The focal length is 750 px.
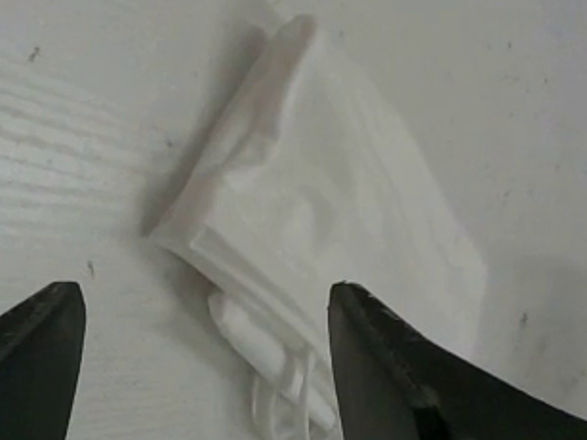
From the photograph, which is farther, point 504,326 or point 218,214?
point 504,326

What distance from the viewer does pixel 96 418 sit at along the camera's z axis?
220 mm

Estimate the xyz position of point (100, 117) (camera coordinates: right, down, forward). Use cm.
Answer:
(-5.9, -3.1, 22.3)

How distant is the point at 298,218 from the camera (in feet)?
0.86

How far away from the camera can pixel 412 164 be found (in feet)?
1.00

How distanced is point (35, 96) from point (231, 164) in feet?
0.22

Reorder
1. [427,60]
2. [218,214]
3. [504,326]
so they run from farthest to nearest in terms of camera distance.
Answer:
[504,326], [427,60], [218,214]

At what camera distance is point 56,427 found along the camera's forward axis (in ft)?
0.42

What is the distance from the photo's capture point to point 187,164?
0.820 feet

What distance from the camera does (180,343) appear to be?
246 mm

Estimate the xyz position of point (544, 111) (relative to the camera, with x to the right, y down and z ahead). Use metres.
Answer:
(0.154, -0.067, 0.474)

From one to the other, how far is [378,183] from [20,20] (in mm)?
141

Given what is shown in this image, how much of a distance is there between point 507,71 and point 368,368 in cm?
36.0

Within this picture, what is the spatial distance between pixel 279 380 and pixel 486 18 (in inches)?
10.06

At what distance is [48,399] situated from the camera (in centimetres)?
12.5

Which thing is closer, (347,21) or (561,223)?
(347,21)

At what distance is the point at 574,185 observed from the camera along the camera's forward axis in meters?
0.51

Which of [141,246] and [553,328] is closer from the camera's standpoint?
[141,246]

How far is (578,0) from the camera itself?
523 millimetres

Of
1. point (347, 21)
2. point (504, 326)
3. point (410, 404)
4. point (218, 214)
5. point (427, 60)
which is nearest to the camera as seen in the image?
point (410, 404)

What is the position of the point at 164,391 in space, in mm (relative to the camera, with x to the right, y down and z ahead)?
(-42, 56, 240)
